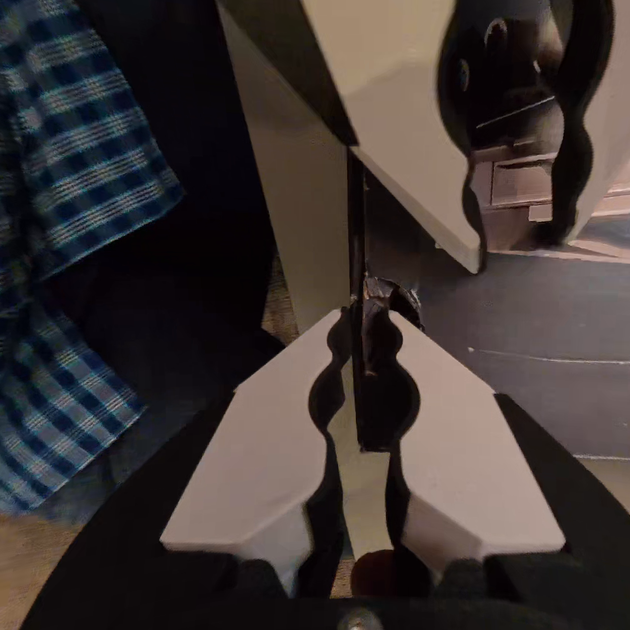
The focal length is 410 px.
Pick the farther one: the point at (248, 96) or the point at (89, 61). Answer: point at (89, 61)
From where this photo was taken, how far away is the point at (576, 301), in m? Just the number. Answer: 0.124
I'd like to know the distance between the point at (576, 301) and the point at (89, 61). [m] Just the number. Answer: 0.290
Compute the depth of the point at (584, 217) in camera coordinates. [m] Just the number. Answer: 0.105
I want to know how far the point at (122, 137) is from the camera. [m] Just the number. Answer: 0.283
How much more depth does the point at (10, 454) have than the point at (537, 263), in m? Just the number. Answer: 0.161
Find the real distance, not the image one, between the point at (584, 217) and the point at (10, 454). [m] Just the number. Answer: 0.349
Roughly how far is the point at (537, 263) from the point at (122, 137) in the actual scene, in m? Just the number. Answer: 0.261
